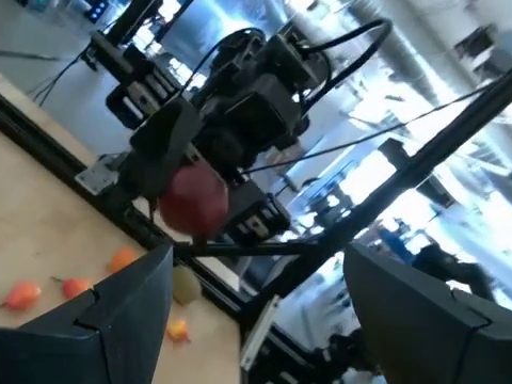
gripper advance needed to reach the ball at <194, 200>: 11 centimetres
the ball at <194, 200> left-right offset from the gripper axis: Left: 3 centimetres
